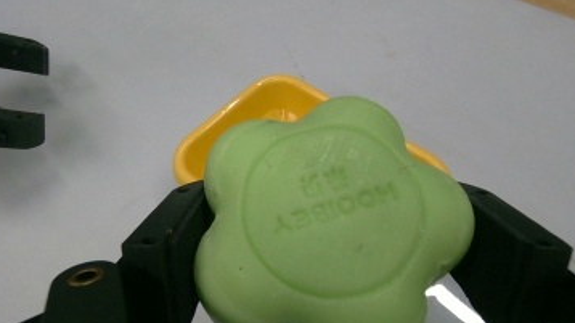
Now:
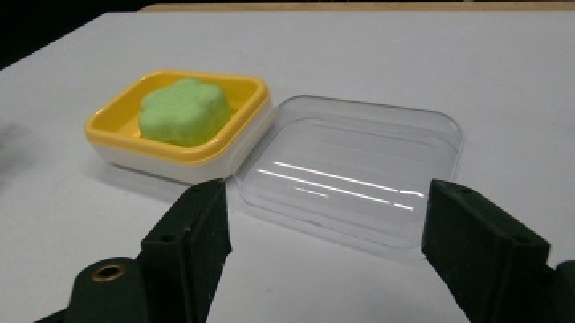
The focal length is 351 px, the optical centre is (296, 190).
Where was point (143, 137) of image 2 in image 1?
hidden
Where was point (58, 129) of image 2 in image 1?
[130, 98]
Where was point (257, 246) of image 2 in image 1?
out of view
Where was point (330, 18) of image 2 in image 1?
[526, 20]
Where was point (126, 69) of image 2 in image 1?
[225, 16]
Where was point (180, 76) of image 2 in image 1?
[316, 99]
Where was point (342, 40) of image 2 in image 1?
[545, 77]
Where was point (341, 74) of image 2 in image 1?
[538, 150]
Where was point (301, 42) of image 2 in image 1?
[479, 56]
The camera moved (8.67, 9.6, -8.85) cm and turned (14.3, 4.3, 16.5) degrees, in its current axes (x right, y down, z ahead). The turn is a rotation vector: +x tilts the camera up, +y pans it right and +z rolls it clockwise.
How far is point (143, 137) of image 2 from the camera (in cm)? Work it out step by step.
In image 1: hidden, so can't triangulate
Estimated depth ≈ 24.3 cm
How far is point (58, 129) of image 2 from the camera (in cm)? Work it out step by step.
In image 1: (130, 98)
Lens distortion: small
With the camera's turn undone = (130, 98) rotated by (-14.3, -4.3, -16.5) degrees = (92, 240)
Disparity in y = 240 − 129 = 111 px
Pixels from centre = 240 − 190 = 50 px
Depth = (focal length × move down − pixels from centre × move ahead) / disparity = (351 × 9.6 − 50 × (-8.85)) / 111 = (3369.6 − (-442.5)) / 111 = 3812.1 / 111 = 34.3 cm
